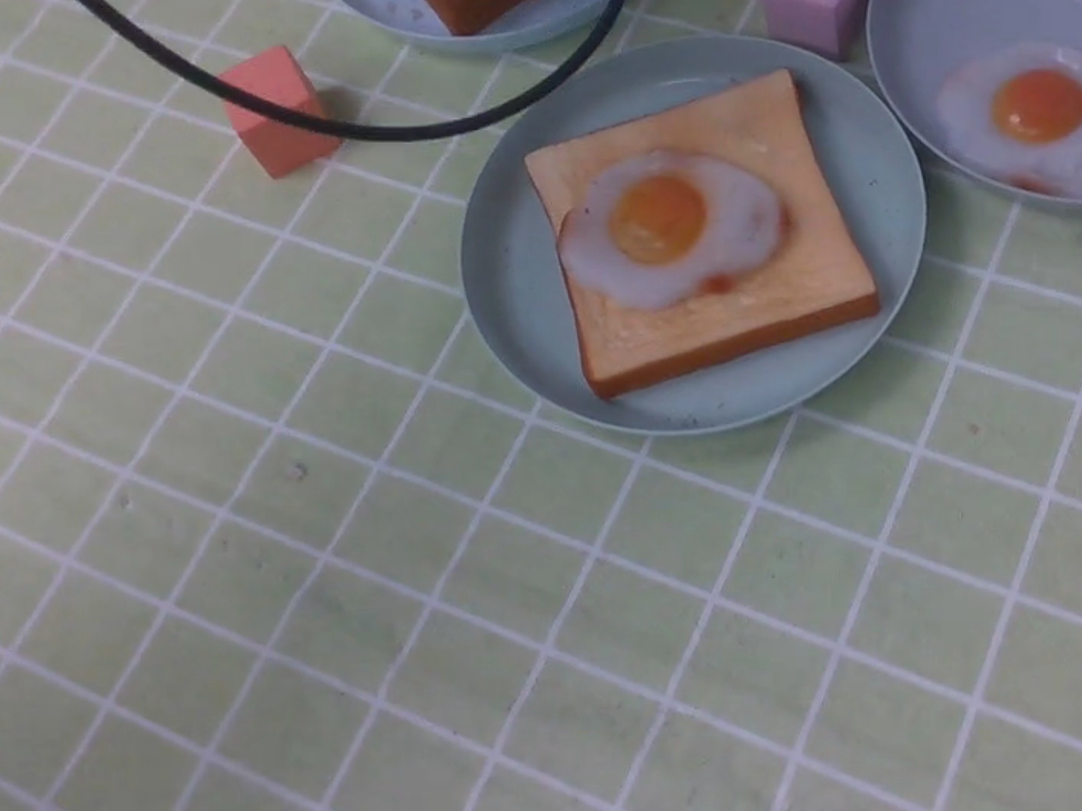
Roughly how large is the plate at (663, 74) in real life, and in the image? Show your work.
Real size ≈ 18.7 cm
Opposite edges: (462, 234), (923, 234)
Size in pixels = 923 - 462 = 461 px
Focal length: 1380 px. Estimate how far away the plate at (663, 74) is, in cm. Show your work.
Distance from the camera = focal length × real size / size in pixels = 1380 × 18.7 / 461 = 56.0 cm
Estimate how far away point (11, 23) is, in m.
0.712
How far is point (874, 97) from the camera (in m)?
0.562
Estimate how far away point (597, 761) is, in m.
0.477
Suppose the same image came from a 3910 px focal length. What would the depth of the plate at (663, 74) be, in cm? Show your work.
Distance from the camera = focal length × real size / size in pixels = 3910 × 18.7 / 461 = 158.6 cm
